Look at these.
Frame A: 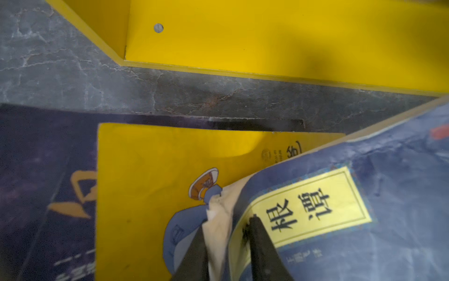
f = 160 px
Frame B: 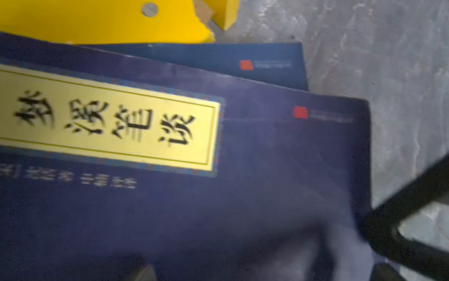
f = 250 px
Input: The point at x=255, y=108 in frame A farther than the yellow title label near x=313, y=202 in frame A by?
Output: 9 cm
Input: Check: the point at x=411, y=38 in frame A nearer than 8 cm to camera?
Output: no
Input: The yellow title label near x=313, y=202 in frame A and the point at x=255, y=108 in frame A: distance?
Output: 11 cm
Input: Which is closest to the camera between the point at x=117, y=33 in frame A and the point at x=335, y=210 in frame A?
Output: the point at x=335, y=210 in frame A
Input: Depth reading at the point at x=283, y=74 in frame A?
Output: 17 cm
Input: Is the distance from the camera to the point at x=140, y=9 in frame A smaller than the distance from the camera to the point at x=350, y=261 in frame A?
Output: no
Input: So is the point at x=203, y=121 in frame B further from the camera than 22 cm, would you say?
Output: no
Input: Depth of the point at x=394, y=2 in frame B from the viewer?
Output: 19 cm
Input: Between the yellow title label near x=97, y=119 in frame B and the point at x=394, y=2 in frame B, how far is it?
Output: 24 cm
